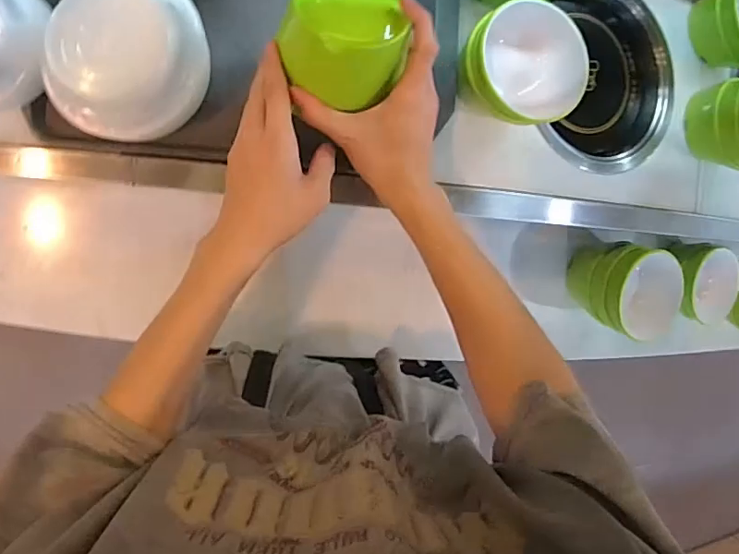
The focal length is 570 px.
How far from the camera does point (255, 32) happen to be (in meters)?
0.497

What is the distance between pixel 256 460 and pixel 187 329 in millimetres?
119

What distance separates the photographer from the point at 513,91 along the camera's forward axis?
513 mm

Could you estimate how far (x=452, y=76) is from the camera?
52.0 centimetres

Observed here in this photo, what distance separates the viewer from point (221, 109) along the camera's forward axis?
1.654 ft

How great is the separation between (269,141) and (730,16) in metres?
0.578

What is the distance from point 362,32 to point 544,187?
315 millimetres

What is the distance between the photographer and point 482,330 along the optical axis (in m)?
0.432

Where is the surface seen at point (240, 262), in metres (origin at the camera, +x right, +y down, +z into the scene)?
(-0.090, -0.010, 0.392)

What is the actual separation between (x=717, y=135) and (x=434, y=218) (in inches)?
16.68

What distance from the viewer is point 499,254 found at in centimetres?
75.2

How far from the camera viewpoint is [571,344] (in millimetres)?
845

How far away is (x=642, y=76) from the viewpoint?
2.142 feet

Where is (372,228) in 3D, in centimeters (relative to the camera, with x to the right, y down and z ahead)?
(0.4, -6.0, 70.9)

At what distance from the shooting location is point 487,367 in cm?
43.3

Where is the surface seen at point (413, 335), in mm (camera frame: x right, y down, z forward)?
(58, 77, 739)
